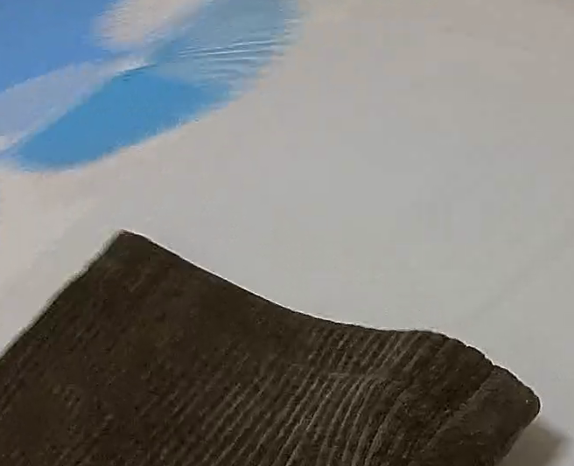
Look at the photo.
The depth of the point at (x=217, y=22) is 52 cm.
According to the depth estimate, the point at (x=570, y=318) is 22 cm from the camera.
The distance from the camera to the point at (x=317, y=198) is 31 cm.
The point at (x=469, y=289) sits 25 cm from the camera.
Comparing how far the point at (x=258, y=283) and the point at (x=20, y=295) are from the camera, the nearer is the point at (x=258, y=283).
